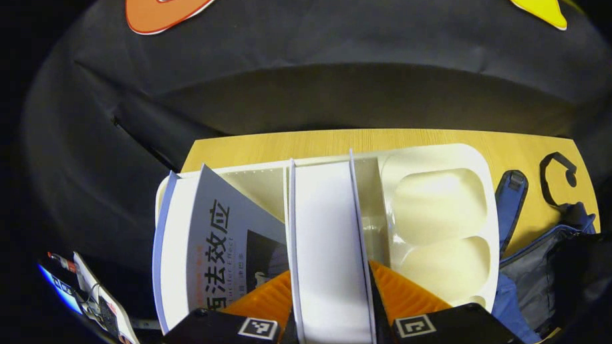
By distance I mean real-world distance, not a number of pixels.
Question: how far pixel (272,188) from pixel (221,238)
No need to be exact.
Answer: 9 centimeters

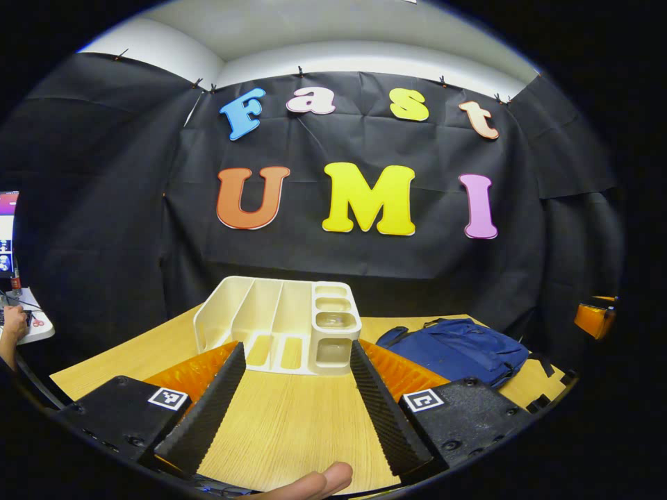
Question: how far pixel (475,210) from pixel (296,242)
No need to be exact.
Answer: 68 centimeters

